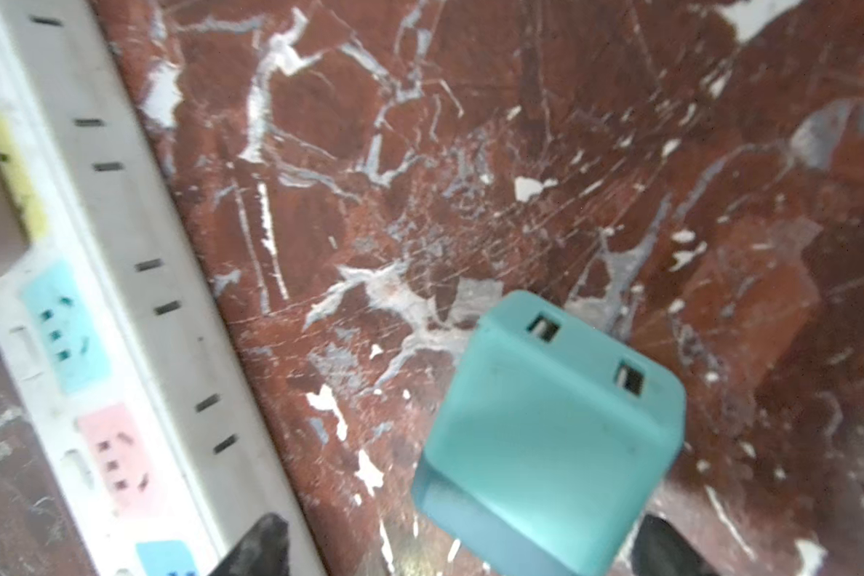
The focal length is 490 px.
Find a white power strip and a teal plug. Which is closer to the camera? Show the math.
White power strip: pixel (107, 329), depth: about 13.8 cm
Teal plug: pixel (553, 444), depth: about 8.8 cm
Depths: 8.8 < 13.8
Closer to the camera: teal plug
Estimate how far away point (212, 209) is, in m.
0.15
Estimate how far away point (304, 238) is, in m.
0.14
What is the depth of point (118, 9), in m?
0.15
